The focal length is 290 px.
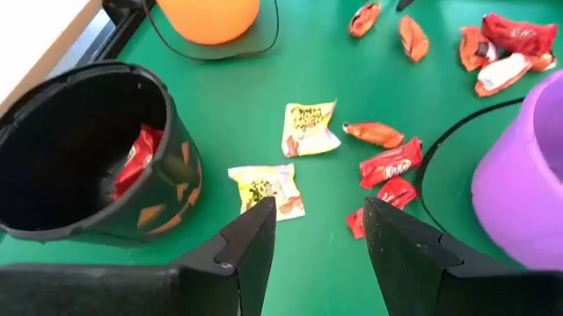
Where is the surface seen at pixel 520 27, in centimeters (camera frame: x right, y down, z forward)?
(31.3, -17.7, 37.3)

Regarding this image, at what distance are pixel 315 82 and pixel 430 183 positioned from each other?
206mm

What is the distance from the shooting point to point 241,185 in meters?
0.339

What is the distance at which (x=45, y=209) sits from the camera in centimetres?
27.0

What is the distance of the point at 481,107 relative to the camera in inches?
14.59

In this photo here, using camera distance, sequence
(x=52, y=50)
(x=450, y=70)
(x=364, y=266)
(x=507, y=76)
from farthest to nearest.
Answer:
(x=52, y=50)
(x=450, y=70)
(x=507, y=76)
(x=364, y=266)

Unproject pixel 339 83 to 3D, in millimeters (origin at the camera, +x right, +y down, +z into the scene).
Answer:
(79, -111, 410)

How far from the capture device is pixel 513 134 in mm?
228

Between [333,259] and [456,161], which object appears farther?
[456,161]

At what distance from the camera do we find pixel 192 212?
343 mm

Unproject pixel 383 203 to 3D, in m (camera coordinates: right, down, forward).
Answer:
(0.033, 0.014, 0.095)

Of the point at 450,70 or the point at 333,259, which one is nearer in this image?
the point at 333,259

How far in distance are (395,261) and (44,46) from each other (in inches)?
24.87

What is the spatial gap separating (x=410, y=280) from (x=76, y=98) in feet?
1.164

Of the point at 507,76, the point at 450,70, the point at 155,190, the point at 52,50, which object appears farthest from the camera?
the point at 52,50

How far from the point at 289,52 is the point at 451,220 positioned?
12.78 inches

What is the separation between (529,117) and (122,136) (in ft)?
1.355

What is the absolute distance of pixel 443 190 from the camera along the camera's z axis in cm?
32.6

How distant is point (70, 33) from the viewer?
1.650 ft

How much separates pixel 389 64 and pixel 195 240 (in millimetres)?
359

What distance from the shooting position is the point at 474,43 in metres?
0.397

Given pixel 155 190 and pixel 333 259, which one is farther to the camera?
pixel 333 259

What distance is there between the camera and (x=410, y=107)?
0.381m
